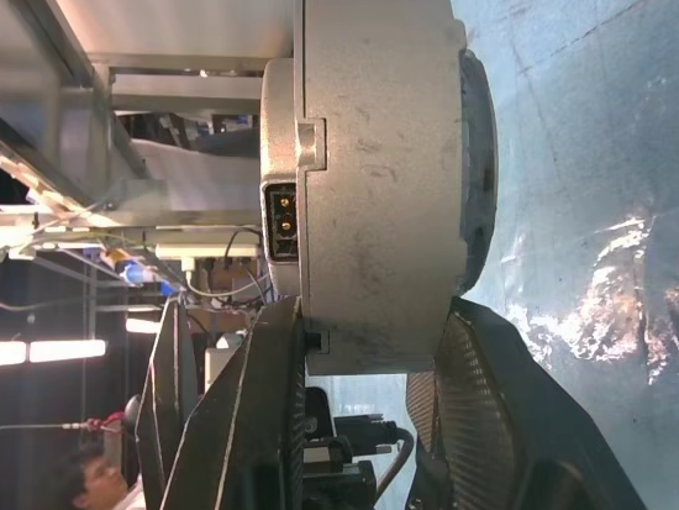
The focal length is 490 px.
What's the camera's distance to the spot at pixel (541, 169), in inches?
7.7 in
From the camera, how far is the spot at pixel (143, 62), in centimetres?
89.8 cm
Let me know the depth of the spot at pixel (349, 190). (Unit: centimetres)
7.8 cm
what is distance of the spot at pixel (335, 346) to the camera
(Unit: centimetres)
8.5 cm
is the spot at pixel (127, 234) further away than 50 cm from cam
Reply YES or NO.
YES
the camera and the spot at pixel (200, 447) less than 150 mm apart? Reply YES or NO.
YES
